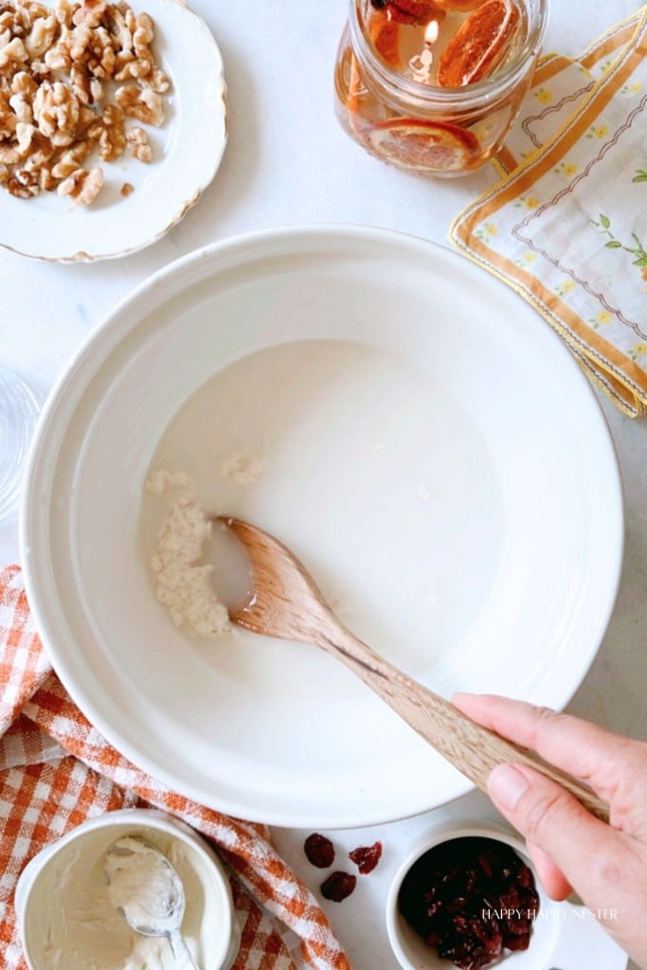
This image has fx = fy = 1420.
Not the length, the width: how wide is the white ceramic dish at pixel [351, 484]? Answer in a sentence.
Answer: Width-wise, the white ceramic dish at pixel [351, 484] comes in at 27.4 centimeters.
How wide is the wooden spoon handle from the gripper's point of view? Answer in a sentence.
Answer: The wooden spoon handle measures 1.8 centimeters across.
Measure longest side of the dried orange slice at pixel [423, 145]. Answer in a sentence.
Answer: Judging from the image, the dried orange slice at pixel [423, 145] is about 5.4 centimeters long.
How much length does the wooden spoon handle have? Answer in a sentence.
Answer: At full length, the wooden spoon handle measures close to 13.6 centimeters.
So how far away from us is the white ceramic dish at pixel [351, 484] in this picture? Answer in a sentence.
Answer: Seen from the camera, the white ceramic dish at pixel [351, 484] lies at a depth of 69.7 centimeters.
How long do you think the wooden spoon at pixel [414, 702] is? Answer in a sentence.
Answer: At full length, the wooden spoon at pixel [414, 702] measures close to 22.1 centimeters.
If you stretched a string from the wooden spoon at pixel [414, 702] straight to the dried orange slice at pixel [423, 145], how long would it be? Reply in plain English.
Answer: Straight-line distance, the wooden spoon at pixel [414, 702] to the dried orange slice at pixel [423, 145]: 26.5 centimeters.
